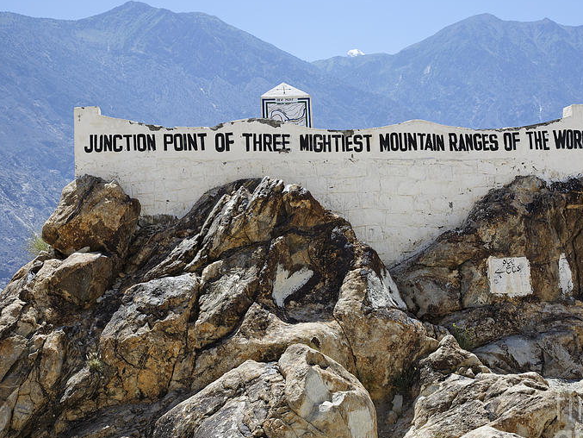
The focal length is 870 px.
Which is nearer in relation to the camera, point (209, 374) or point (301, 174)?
point (209, 374)

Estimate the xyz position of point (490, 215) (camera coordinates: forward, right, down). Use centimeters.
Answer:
(2371, 546, -8)

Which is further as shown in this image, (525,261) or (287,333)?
(525,261)

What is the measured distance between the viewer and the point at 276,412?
16.7m

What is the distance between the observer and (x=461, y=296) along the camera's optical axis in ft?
75.3

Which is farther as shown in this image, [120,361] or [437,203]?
[437,203]

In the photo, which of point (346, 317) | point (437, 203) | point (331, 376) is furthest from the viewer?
point (437, 203)

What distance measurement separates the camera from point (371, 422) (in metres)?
17.3

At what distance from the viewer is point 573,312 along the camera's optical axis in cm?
2333

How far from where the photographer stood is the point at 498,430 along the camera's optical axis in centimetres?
1644

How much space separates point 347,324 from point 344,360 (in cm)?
90

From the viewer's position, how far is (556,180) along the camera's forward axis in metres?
24.9

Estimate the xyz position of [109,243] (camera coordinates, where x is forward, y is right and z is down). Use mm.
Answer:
(21960, -4541, 614)

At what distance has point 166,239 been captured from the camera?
73.1 feet

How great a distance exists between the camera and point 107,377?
19.4 meters

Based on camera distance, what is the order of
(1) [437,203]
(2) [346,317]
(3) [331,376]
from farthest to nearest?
1. (1) [437,203]
2. (2) [346,317]
3. (3) [331,376]

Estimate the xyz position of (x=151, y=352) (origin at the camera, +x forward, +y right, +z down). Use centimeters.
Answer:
(1961, -312, 298)

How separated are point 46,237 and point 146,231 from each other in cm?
249

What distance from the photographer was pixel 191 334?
19.9 metres

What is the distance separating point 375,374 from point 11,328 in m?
8.30

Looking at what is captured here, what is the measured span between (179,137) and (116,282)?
4449mm

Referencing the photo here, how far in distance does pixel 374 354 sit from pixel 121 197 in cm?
771

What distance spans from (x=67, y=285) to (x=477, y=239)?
10.7 metres
